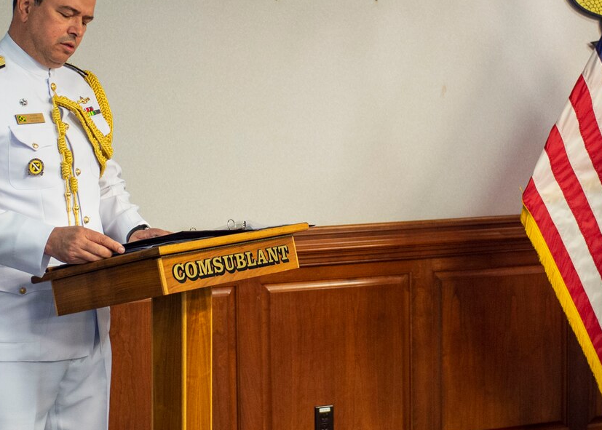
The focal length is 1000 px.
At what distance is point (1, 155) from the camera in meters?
2.19

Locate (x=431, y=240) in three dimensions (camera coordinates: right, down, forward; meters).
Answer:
(0.46, 0.09, 3.49)

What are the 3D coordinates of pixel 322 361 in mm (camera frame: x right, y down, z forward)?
(76, 505, 3462)

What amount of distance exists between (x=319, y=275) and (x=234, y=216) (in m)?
0.36

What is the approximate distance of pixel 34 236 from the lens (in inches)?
80.4

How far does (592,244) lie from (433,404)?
91cm

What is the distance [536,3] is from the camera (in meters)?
3.55

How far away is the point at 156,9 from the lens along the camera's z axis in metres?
3.22

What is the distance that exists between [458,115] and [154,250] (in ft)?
6.72

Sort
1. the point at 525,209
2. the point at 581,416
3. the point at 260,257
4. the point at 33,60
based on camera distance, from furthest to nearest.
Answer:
the point at 581,416 → the point at 525,209 → the point at 33,60 → the point at 260,257

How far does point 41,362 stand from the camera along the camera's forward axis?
2.22m

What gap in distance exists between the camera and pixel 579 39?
3611 mm

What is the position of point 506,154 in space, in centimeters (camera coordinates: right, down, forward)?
(74, -22, 358)

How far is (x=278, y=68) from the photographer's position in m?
3.35

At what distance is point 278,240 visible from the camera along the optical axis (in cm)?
192

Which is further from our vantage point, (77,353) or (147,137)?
(147,137)

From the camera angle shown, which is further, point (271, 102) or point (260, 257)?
point (271, 102)

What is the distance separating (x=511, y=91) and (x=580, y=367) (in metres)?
1.06

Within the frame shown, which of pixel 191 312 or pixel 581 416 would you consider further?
pixel 581 416

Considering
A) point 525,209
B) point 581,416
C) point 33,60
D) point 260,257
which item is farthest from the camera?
point 581,416

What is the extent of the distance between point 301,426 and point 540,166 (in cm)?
123

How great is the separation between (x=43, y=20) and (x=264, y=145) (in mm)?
1256

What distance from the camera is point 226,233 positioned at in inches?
71.8
